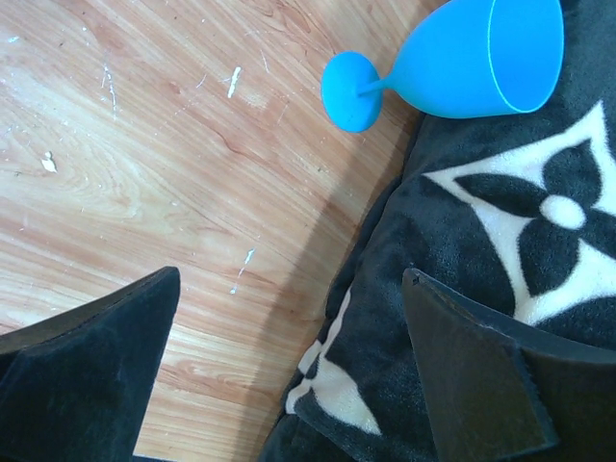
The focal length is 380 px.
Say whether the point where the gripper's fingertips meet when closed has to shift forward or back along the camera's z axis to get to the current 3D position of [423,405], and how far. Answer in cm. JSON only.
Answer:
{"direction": "forward", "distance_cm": 7.0}

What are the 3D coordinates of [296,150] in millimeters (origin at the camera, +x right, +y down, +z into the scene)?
(-7, -70, 336)

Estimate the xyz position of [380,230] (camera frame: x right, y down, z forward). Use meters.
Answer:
(0.063, 0.002, 0.313)

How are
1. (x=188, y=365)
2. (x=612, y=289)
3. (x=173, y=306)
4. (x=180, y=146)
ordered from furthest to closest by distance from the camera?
(x=188, y=365)
(x=180, y=146)
(x=612, y=289)
(x=173, y=306)

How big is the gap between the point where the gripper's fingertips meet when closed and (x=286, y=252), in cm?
19.4

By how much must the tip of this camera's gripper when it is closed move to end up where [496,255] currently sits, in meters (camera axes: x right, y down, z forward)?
(0.127, -0.003, 0.085)

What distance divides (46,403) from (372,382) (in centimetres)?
20.5

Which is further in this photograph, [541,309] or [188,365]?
[188,365]

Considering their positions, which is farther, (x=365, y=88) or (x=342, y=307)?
(x=365, y=88)

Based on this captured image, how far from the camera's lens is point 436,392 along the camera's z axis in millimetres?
111

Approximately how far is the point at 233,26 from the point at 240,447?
0.362m

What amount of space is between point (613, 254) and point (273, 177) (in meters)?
0.240

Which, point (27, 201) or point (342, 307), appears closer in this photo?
point (27, 201)

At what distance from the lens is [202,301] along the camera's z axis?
30.5 cm

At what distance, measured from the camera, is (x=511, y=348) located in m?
0.073

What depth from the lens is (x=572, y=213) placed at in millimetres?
220

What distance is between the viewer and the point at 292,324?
355 mm

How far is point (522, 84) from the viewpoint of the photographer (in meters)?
0.253

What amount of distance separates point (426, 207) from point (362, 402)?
0.482 feet

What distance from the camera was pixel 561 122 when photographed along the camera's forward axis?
0.242 m

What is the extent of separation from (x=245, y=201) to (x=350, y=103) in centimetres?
14.2

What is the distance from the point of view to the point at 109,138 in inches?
10.06

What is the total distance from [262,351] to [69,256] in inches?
6.94

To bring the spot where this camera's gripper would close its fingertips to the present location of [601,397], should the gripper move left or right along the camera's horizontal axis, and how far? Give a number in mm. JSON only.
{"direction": "right", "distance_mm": 47}

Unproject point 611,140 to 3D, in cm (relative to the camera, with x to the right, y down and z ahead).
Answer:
(19.2, -5.5, 23.2)

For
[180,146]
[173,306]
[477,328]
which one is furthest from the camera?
[180,146]

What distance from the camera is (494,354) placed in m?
0.078
